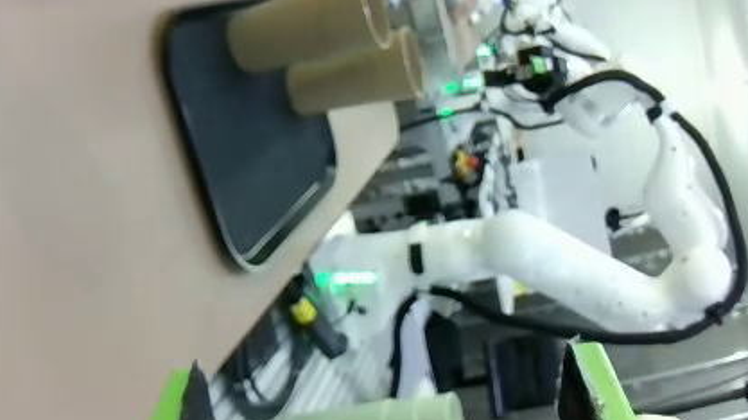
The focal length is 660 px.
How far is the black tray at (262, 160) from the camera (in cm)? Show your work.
True size: about 26.0 cm
Edges: (212, 4), (289, 233)
Apparent size = sqrt((289 - 212)^2 + (233 - 4)^2) = 242 px
Depth = focal length * true size / apparent size = 660 * 26.0 / 242 = 70.9 cm
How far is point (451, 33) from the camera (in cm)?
236.1
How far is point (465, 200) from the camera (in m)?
2.672
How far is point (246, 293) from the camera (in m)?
0.622
